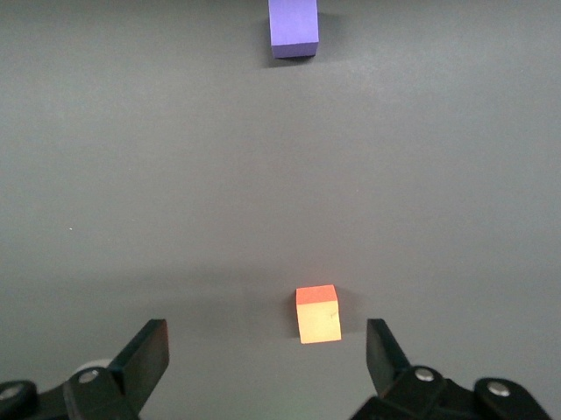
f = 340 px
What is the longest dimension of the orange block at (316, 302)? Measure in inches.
3.3 in

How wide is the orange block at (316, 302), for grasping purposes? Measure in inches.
2.3 in

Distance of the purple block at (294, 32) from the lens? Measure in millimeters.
432 mm

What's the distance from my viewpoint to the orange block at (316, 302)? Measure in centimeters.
50.1 cm

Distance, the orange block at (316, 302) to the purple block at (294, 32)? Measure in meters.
0.372 m

